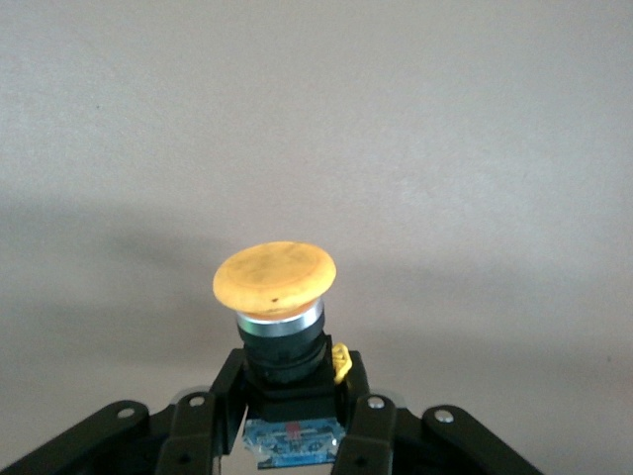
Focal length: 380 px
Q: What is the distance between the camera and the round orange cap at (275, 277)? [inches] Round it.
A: 5 inches.
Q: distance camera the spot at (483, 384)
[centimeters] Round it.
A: 28 centimeters.
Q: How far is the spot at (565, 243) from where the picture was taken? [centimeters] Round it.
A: 28 centimeters.
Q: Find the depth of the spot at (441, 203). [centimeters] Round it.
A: 26 centimeters.
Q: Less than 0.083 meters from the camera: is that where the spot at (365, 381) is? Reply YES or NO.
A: NO.
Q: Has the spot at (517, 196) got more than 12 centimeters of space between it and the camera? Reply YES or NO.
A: YES.
